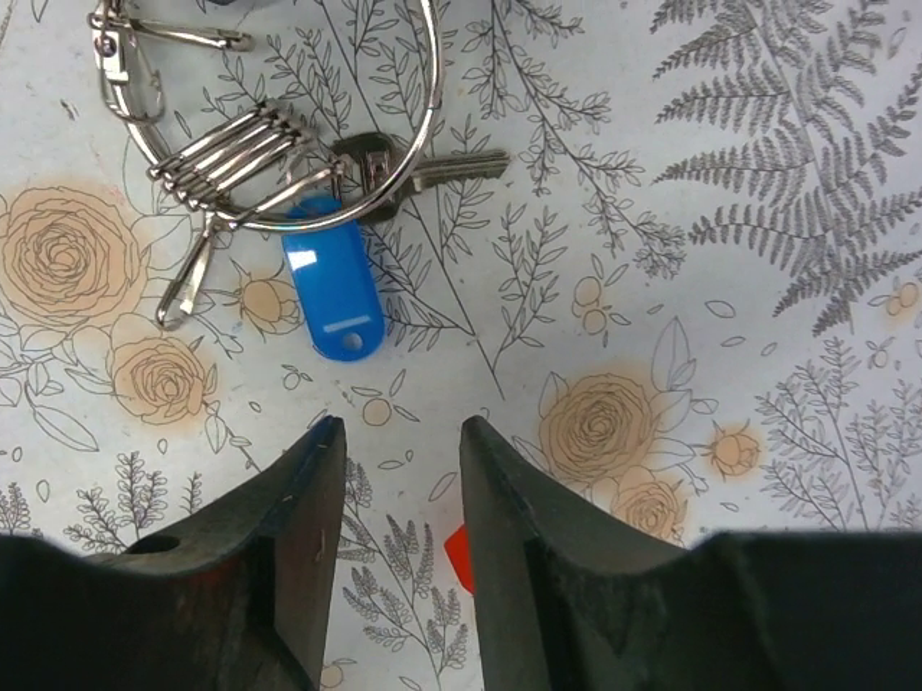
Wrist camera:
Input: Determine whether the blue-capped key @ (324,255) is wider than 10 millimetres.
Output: Yes
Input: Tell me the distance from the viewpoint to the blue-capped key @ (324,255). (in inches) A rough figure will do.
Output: Around 7 inches.
